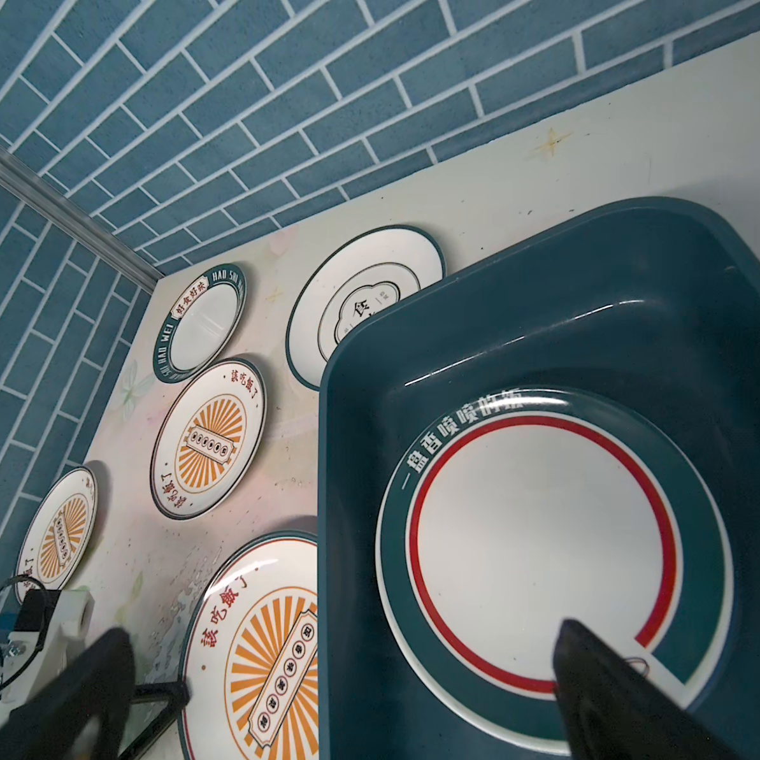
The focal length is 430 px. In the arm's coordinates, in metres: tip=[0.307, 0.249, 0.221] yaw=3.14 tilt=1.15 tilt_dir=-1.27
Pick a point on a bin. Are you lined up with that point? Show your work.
Bin: at (608, 284)
Spot straight below the gripper: (527, 677)
Gap right in the picture ≈ 0.103 m
Gap up in the picture ≈ 0.203 m
Picture right, in the arm's axes = (cos(yaw), sin(yaw)) = (cos(3.14), sin(3.14)) = (-1.000, 0.002)
Picture up, in the arm's axes = (-sin(yaw), cos(yaw)) = (-0.002, -1.000)
Move = gap right × picture right + gap up × picture up = 0.103 × (-1.000, 0.002) + 0.203 × (-0.002, -1.000) = (-0.103, -0.203) m
Goal = tip + move = (0.307, 0.249) + (-0.103, -0.203) = (0.204, 0.046) m
Length of the move = √((-0.103)² + (-0.203)²) = 0.228 m
Lined up (within 0.02 m)? 0.228 ≥ 0.02, so no
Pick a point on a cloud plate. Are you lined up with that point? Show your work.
Cloud plate: at (329, 298)
Spot straight below the gripper: (527, 677)
Gap right in the picture ≈ -0.129 m
Gap up in the picture ≈ 0.339 m
Picture right, in the arm's axes = (cos(yaw), sin(yaw)) = (cos(3.14), sin(3.14)) = (-1.000, 0.002)
Picture up, in the arm's axes = (-sin(yaw), cos(yaw)) = (-0.002, -1.000)
Move = gap right × picture right + gap up × picture up = -0.129 × (-1.000, 0.002) + 0.339 × (-0.002, -1.000) = (0.128, -0.339) m
Goal = tip + move = (0.307, 0.249) + (0.128, -0.339) = (0.435, -0.090) m
Length of the move = √(0.128² + (-0.339)²) = 0.362 m
Lined up (within 0.02 m)? 0.362 ≥ 0.02, so no
